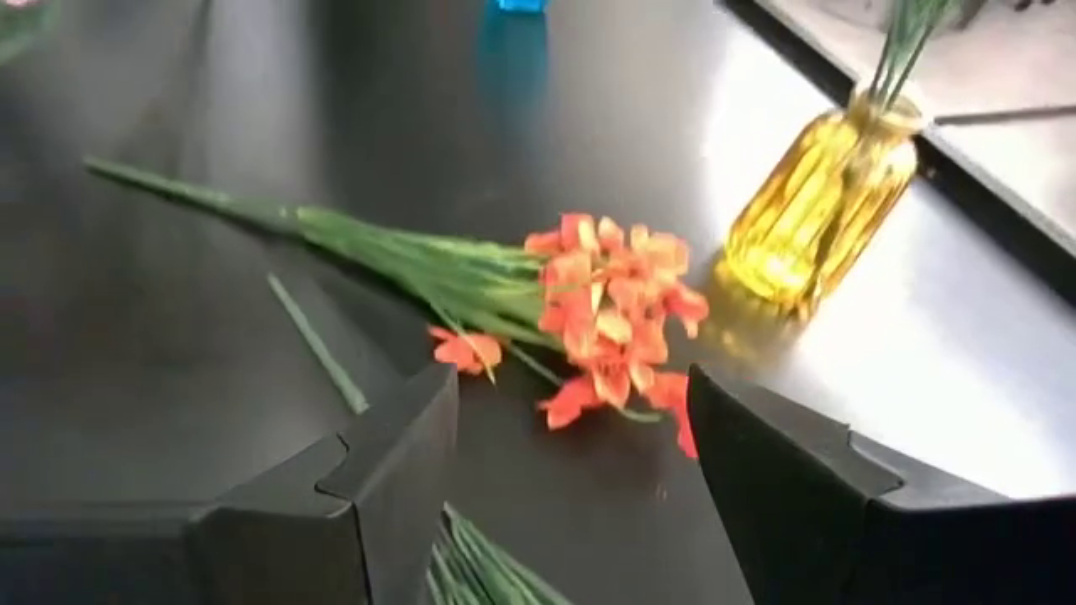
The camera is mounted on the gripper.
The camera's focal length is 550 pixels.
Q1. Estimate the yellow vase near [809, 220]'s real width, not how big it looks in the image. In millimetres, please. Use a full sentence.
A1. The yellow vase near [809, 220] measures 54mm across.

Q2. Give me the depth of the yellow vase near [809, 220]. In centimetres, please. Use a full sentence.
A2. The z-distance from the camera to the yellow vase near [809, 220] is 25.8cm.

